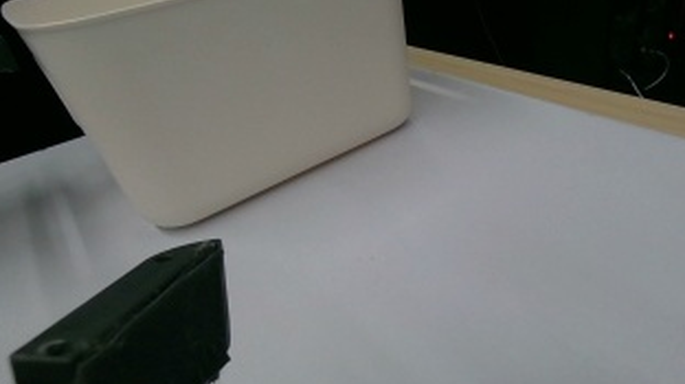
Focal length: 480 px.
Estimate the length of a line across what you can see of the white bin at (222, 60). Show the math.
Physical size ≈ 23.3 cm
Edges: (73, 116), (404, 48)
Size in the image = √((404 − 73)² + (116 − 48)²) = 338 px
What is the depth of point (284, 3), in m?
0.308
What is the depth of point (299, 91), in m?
0.342
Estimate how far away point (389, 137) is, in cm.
41.1
